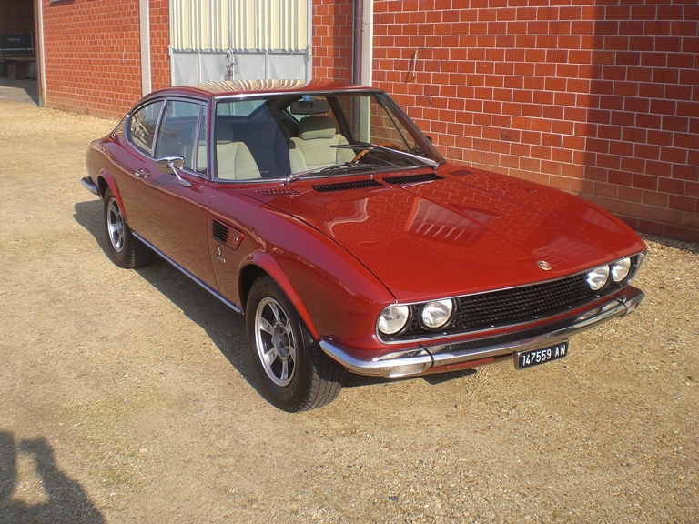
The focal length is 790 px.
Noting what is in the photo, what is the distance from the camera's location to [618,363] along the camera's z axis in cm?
472

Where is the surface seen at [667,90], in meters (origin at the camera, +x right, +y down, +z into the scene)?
(2.87, -1.55, 7.18)

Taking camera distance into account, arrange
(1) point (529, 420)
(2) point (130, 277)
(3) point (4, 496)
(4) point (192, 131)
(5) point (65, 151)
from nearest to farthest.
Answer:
(3) point (4, 496)
(1) point (529, 420)
(4) point (192, 131)
(2) point (130, 277)
(5) point (65, 151)

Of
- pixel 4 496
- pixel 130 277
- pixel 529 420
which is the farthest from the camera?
pixel 130 277

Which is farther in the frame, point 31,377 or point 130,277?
point 130,277

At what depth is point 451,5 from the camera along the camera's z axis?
29.9ft

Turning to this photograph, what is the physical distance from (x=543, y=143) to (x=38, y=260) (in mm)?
5085

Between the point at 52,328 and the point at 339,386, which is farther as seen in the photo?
the point at 52,328

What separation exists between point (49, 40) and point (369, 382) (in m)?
19.1

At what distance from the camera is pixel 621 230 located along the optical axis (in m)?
4.33

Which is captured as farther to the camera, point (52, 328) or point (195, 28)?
point (195, 28)

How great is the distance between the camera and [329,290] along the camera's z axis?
11.6 feet

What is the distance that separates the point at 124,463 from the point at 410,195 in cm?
209

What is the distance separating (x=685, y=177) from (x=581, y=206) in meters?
3.11

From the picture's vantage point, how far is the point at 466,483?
3.46m

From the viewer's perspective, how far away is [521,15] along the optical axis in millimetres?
8344

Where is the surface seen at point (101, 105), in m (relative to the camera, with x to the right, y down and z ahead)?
(-5.65, -3.58, 18.11)

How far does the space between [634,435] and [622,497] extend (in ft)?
1.95

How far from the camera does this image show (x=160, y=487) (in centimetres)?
345

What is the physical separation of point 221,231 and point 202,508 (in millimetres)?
1701

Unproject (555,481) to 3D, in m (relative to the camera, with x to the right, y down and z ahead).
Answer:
(0.90, 0.96, 3.47)

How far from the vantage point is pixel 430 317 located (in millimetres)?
3520

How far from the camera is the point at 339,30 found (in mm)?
11148
